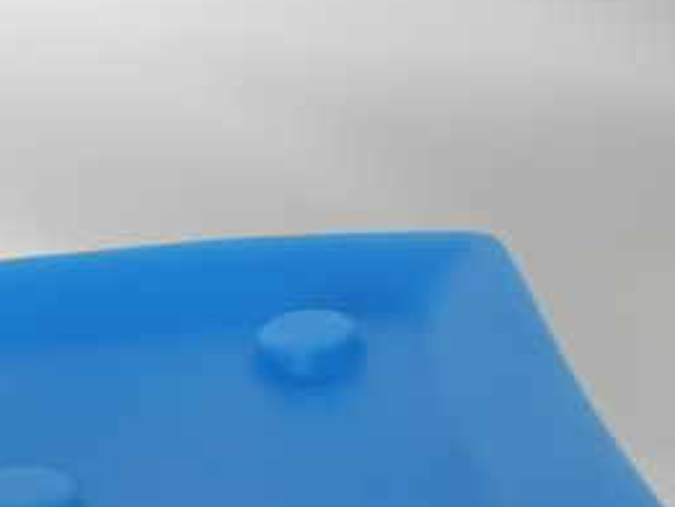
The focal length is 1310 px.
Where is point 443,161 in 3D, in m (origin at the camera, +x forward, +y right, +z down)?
(0.229, 0.018, -0.016)

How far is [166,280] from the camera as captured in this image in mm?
104

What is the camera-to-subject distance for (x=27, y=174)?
0.223 m

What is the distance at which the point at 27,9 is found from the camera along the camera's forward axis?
0.215 m

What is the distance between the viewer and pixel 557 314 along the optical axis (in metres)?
0.239

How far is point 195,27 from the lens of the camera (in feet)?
0.716

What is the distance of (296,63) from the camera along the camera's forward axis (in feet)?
0.727

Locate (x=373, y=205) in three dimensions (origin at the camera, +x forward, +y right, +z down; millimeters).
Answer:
(230, 6, -8)

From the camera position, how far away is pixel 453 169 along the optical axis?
230 millimetres

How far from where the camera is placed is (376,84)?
224 mm

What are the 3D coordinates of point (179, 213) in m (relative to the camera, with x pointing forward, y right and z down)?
(0.228, -0.028, -0.007)

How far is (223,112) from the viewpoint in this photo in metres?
0.223

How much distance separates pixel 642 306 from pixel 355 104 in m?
0.064
